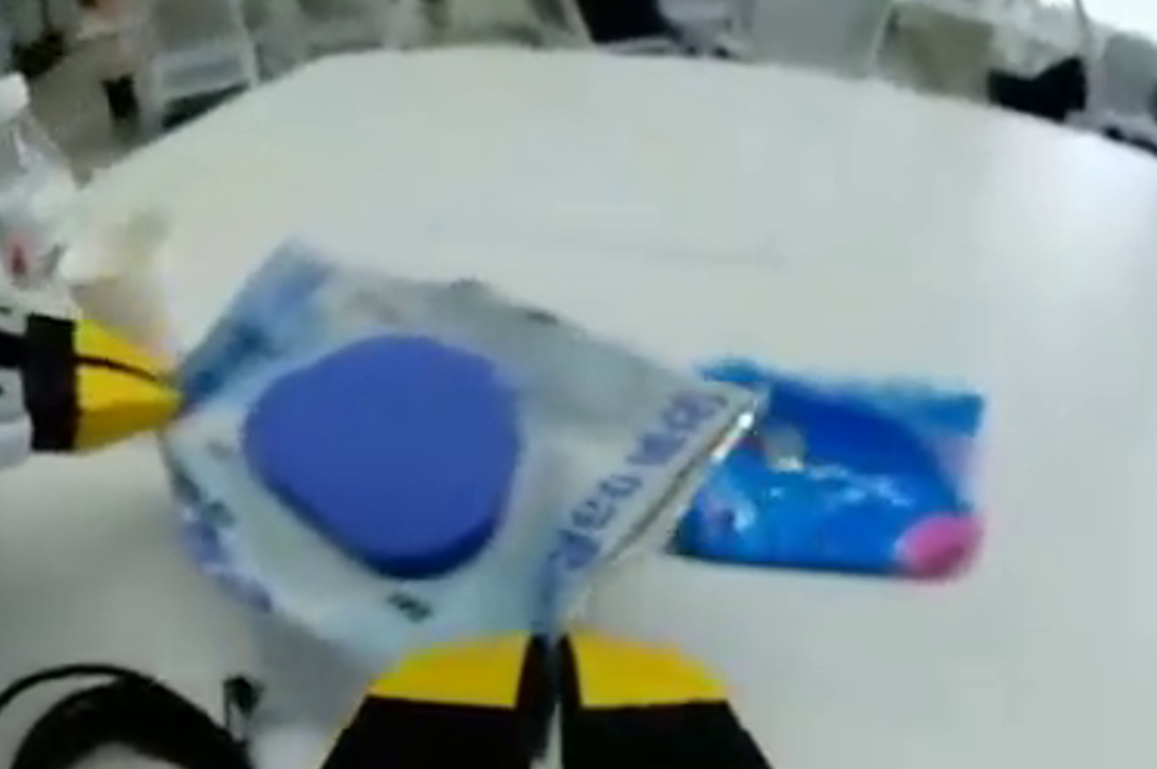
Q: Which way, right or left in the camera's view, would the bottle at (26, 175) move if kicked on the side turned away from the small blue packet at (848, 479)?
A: right
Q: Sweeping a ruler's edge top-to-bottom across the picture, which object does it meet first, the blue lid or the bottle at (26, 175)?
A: the bottle
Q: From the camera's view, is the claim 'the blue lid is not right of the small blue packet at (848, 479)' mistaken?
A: no
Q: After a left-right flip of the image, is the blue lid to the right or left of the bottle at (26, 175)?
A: left
